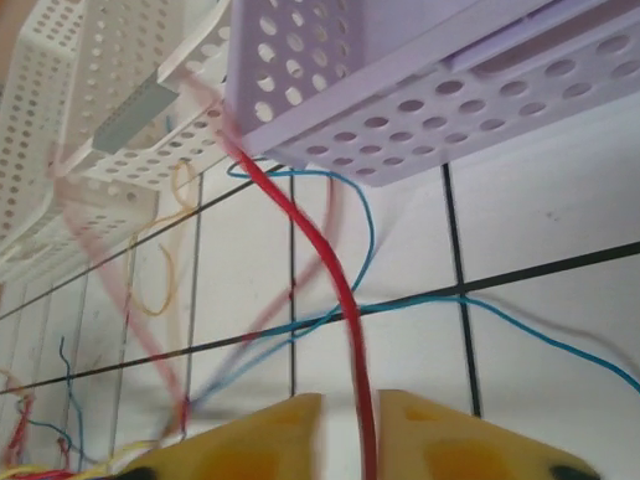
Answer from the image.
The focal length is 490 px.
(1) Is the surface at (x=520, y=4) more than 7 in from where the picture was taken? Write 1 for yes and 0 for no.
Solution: 0
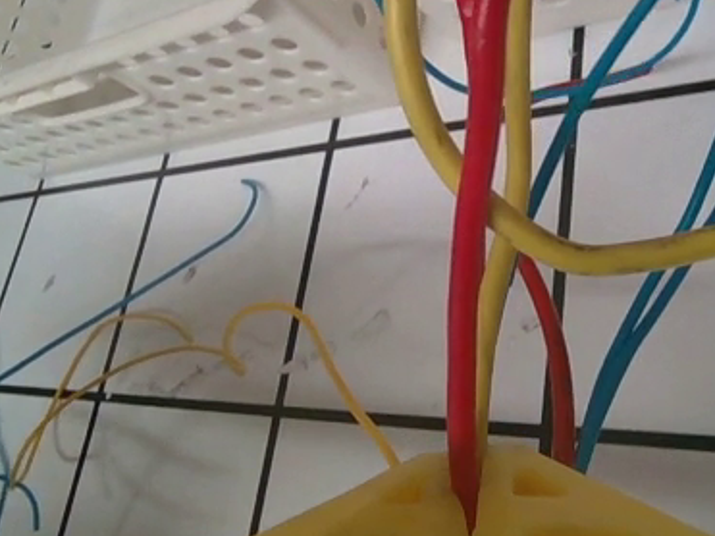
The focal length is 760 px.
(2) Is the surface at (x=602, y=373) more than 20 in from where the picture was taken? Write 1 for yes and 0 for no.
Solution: 0
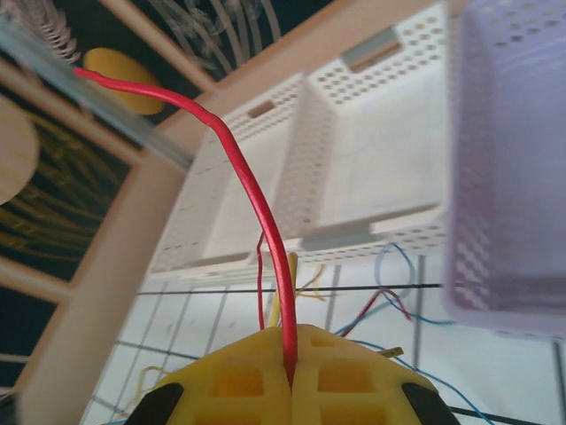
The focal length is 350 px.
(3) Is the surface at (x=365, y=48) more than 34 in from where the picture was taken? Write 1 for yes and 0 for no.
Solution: 0
